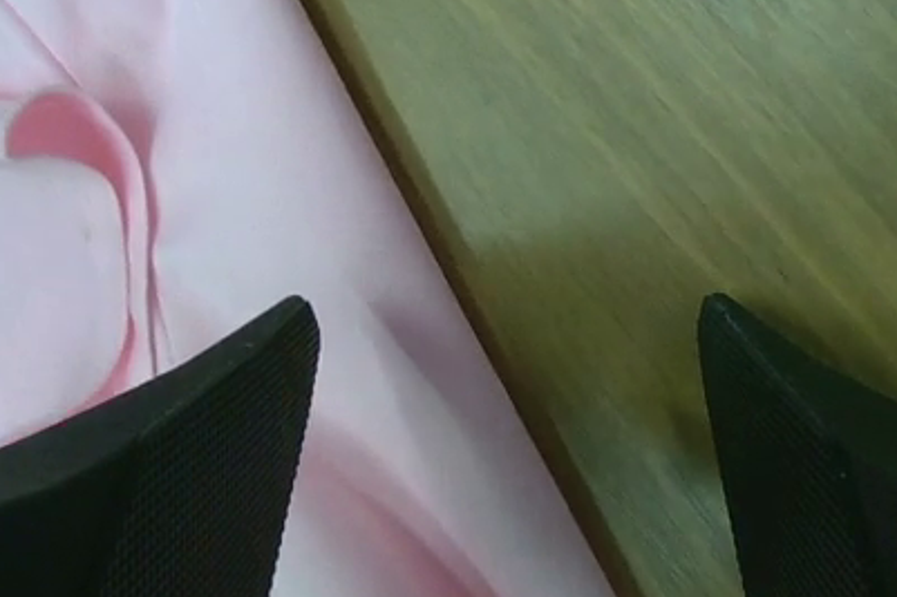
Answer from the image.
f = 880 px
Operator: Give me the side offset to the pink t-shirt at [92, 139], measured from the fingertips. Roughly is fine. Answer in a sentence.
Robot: With respect to the gripper tips, the lateral displacement of the pink t-shirt is 94 mm left.
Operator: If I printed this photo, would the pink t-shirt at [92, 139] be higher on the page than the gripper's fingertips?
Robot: Yes.
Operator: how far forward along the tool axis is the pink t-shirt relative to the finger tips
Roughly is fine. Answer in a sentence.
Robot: Along the gripper's pointing direction, the pink t-shirt lies ahead of the fingertips by 56 mm.
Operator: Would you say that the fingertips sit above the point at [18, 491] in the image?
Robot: Yes.
